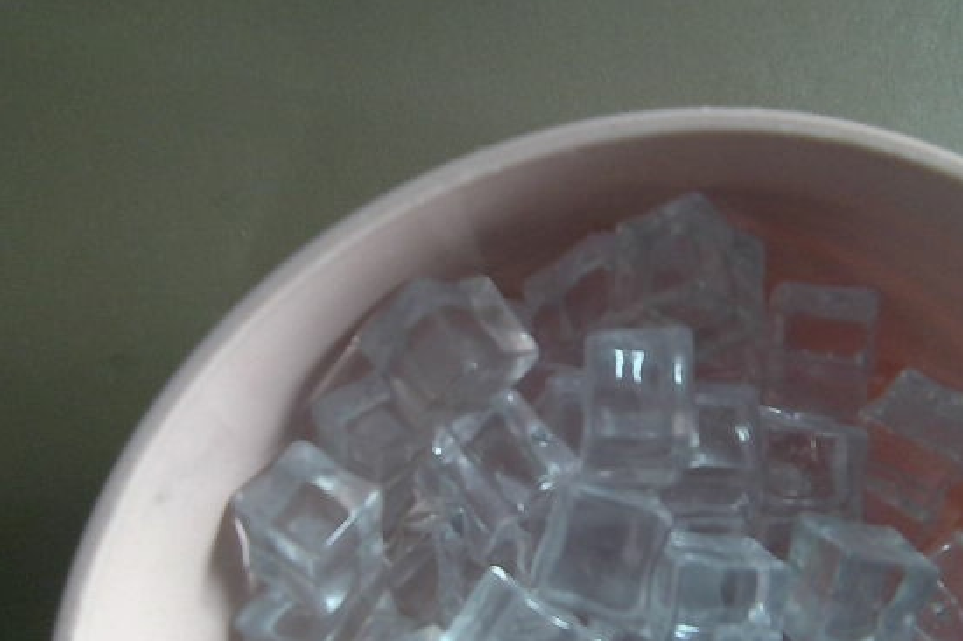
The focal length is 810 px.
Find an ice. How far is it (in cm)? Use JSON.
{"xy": [864, 584], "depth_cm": 15.8}
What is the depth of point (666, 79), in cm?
21.5
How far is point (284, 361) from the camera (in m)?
0.14
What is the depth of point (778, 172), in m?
0.13
